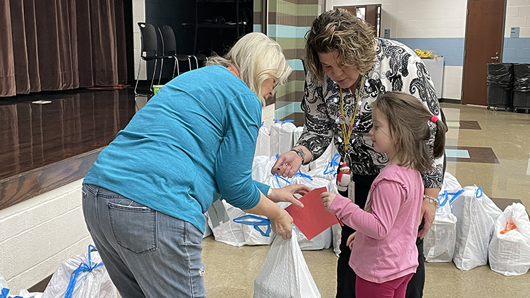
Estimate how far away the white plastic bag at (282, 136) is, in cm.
379.9
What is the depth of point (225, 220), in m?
2.90
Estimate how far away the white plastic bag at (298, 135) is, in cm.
373.2
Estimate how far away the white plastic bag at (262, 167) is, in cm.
303.1
